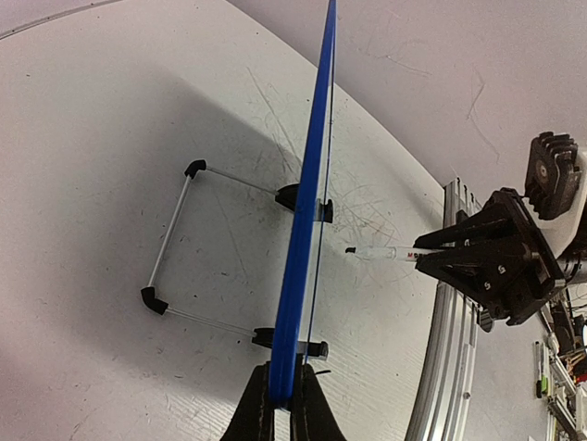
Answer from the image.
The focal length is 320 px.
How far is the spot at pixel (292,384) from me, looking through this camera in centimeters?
7.3 cm
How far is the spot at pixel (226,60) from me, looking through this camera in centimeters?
44.2 cm
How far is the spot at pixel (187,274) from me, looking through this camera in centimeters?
26.2 cm
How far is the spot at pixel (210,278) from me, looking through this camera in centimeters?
27.2 cm
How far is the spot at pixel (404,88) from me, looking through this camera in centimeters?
57.6 cm
